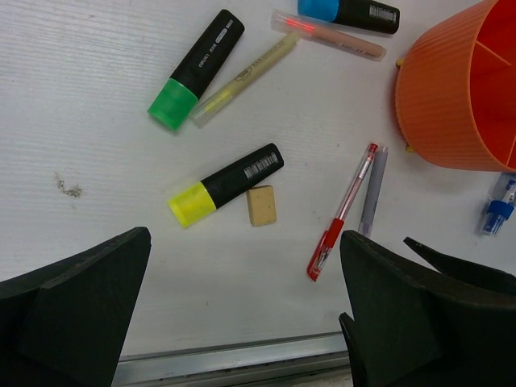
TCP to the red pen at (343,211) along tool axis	11 centimeters.
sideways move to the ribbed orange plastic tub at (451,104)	16 centimeters right.
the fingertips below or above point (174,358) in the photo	Above.
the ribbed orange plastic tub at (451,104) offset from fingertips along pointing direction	13 centimeters.
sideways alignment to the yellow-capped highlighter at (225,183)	2 centimeters left.
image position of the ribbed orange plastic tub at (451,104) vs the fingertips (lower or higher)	Higher.
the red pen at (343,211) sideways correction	9 centimeters right.
